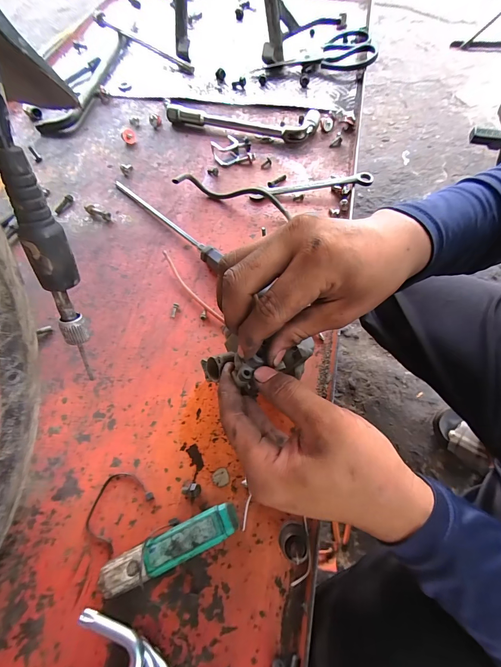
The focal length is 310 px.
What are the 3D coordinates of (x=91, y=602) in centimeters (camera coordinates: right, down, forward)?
(-11.7, 20.0, 23.0)

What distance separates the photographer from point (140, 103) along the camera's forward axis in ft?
1.77

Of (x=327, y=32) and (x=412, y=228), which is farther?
(x=327, y=32)

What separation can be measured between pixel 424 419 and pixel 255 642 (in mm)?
598

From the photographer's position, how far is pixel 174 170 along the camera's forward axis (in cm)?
45.2

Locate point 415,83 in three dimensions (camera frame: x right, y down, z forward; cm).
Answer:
(70.6, -105.8, 128.3)

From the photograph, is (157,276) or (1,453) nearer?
(1,453)

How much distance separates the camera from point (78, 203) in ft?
1.43

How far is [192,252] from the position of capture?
37.8 cm

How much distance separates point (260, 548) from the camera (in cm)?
23.7

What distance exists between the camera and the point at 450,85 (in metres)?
1.27

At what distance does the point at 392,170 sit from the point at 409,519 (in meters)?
1.17

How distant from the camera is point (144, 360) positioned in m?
0.32

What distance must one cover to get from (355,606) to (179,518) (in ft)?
0.48

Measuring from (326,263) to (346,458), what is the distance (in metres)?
0.10

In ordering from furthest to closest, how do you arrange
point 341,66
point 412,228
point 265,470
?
point 341,66 → point 412,228 → point 265,470

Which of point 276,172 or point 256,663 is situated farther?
point 276,172

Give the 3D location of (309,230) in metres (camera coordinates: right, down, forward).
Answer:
(0.034, -0.058, 0.172)

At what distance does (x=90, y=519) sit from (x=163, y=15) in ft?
2.92

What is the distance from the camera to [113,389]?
0.31 m

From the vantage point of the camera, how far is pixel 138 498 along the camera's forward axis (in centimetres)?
26.1

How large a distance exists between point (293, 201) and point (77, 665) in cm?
48.1

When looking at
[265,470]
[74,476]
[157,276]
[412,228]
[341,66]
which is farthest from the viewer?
[341,66]
